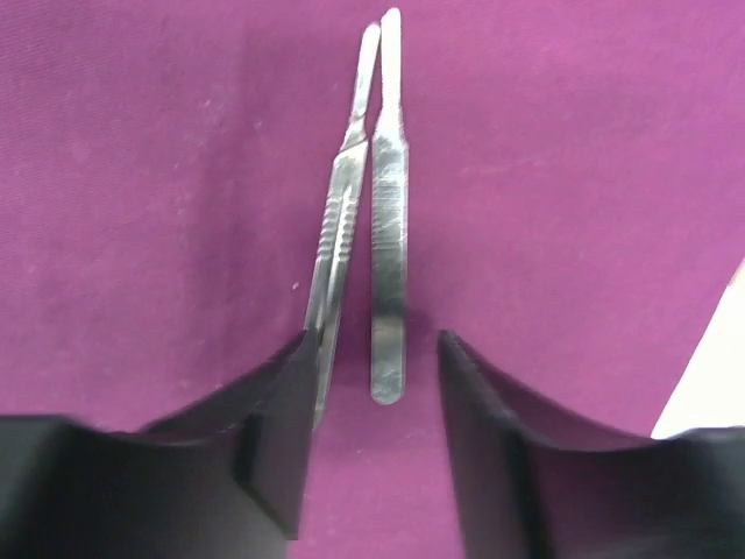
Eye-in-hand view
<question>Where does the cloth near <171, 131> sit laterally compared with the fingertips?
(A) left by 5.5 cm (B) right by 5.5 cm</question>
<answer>A</answer>
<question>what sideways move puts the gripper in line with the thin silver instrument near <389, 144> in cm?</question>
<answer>Right by 0.3 cm</answer>
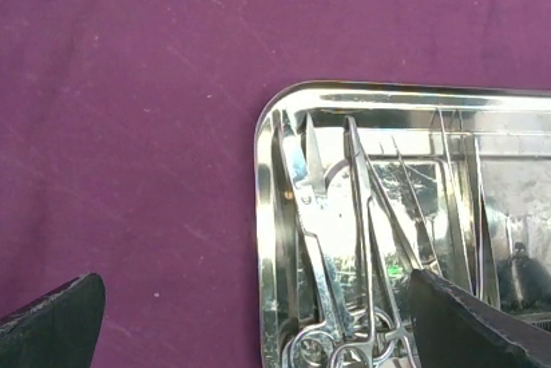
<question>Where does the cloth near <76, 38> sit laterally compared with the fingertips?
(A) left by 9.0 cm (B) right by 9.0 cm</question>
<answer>A</answer>
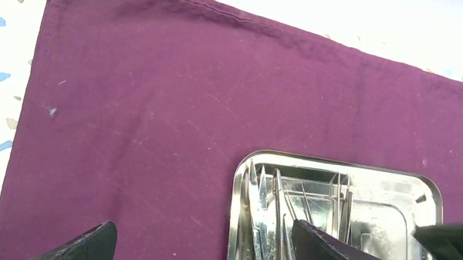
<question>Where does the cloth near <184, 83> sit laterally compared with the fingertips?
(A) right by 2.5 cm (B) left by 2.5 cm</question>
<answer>B</answer>
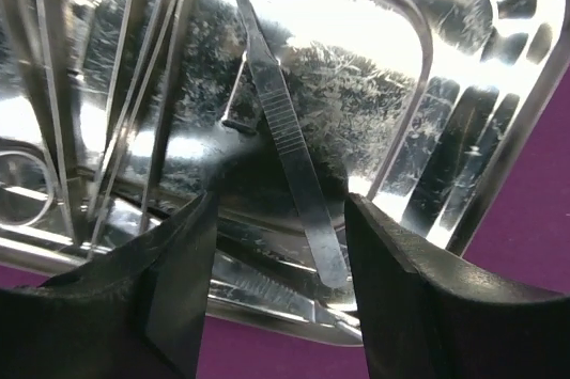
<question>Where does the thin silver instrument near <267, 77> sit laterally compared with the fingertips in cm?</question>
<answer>Left by 0.4 cm</answer>
